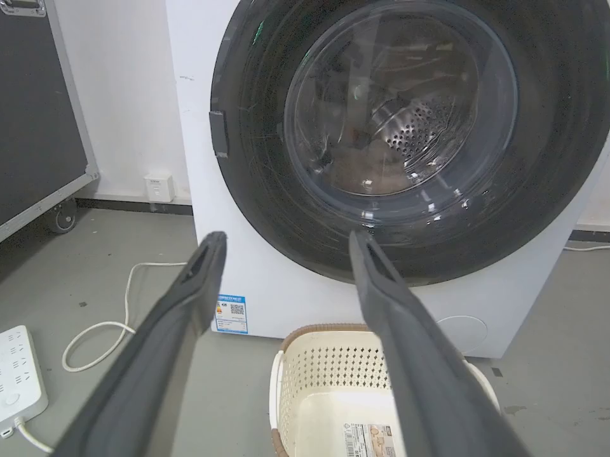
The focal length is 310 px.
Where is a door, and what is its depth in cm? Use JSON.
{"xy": [560, 146], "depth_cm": 37.1}
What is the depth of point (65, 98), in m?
0.977
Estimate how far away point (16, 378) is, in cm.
57.8
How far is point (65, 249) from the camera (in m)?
1.009
